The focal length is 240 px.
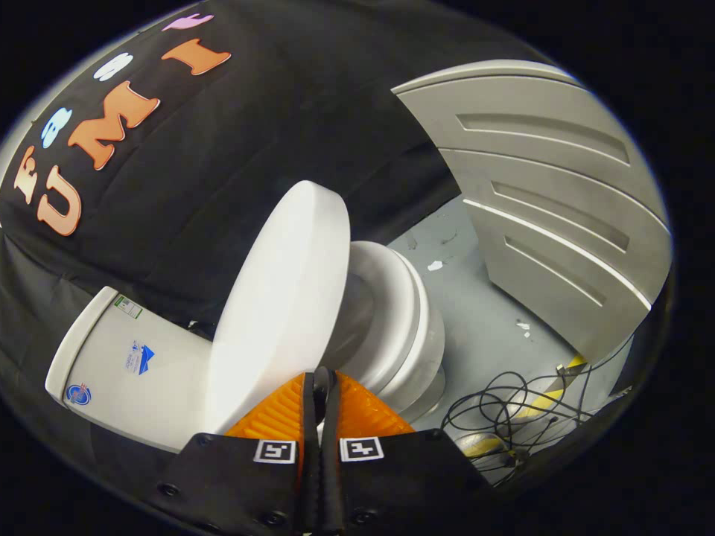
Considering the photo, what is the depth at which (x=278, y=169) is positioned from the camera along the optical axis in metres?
0.80

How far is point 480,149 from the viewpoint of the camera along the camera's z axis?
0.29m

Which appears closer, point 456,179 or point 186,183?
point 456,179

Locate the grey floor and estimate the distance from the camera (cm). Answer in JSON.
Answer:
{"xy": [483, 320], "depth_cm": 60.9}

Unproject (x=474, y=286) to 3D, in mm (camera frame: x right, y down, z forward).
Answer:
(367, 60, 696)

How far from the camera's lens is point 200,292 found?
39.42 inches

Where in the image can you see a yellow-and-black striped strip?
(544, 402)

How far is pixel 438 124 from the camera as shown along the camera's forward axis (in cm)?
30.8

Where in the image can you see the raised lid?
(282, 298)

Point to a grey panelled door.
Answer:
(550,201)

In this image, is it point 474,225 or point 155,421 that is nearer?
point 155,421

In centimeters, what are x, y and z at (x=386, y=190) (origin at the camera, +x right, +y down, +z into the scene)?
(13.5, -37.9, 100.3)

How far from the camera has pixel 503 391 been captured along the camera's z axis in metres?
0.42

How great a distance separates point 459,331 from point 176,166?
1137mm

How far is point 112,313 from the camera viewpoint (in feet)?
1.03

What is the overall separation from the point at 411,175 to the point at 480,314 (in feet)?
2.37

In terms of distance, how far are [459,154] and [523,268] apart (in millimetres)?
290

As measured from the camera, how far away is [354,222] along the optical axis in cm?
104.5

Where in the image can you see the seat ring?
(398, 313)

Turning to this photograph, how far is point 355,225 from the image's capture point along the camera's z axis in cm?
105.6

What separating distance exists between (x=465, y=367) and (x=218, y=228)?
101.5cm

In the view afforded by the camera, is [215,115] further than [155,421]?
Yes
